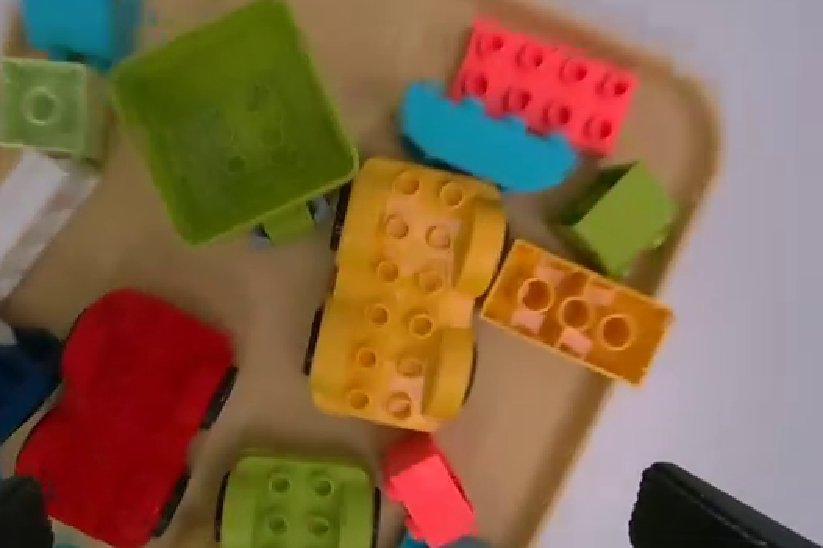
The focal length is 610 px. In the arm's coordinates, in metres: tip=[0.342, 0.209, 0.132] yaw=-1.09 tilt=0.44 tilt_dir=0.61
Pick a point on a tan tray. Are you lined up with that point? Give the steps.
Tan tray: at (527, 433)
Going straight down, the gripper lands at: (360, 369)
Offset right in the picture ≈ 0.068 m
Offset up in the picture ≈ -0.031 m
Picture right, in the arm's axes = (cos(yaw), sin(yaw)) = (cos(-1.09), sin(-1.09)) = (0.462, -0.887)
Picture up, in the arm's axes = (-sin(yaw), cos(yaw)) = (0.887, 0.462)
Move = offset right × picture right + offset up × picture up = 0.068 × (0.462, -0.887) + (-0.031) × (0.887, 0.462) = (0.004, -0.075) m
Target = tip + move = (0.342, 0.209) + (0.004, -0.075) = (0.346, 0.134) m
Distance to move = √(0.004² + (-0.075)²) = 0.075 m
Lined up (within 0.02 m)? 0.075 ≥ 0.02, so no
